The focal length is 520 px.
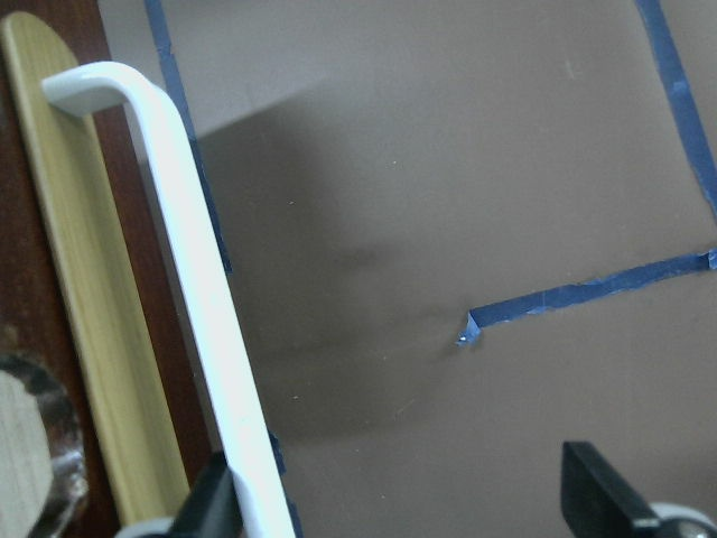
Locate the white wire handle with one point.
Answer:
(179, 246)

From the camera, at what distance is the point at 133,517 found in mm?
134

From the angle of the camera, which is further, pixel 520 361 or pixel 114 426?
pixel 520 361

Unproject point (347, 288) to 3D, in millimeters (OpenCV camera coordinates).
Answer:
(-7, 10, 271)

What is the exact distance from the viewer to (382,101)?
0.267 meters

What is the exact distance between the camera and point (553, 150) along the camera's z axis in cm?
24.7

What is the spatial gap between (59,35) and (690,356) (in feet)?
0.933

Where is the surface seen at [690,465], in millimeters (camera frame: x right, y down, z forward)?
(149, 89, 233)

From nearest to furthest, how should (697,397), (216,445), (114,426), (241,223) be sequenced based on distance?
(114,426) → (216,445) → (697,397) → (241,223)

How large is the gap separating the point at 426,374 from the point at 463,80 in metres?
0.147

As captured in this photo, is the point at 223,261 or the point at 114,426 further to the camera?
the point at 223,261

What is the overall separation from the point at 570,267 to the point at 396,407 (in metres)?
0.110

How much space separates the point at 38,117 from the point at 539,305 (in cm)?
21.3

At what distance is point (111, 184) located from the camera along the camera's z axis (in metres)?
0.174

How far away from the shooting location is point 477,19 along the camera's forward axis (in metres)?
0.255

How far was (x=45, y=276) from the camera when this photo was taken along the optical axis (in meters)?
0.141

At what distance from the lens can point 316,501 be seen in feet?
0.902

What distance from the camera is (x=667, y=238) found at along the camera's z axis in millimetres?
236
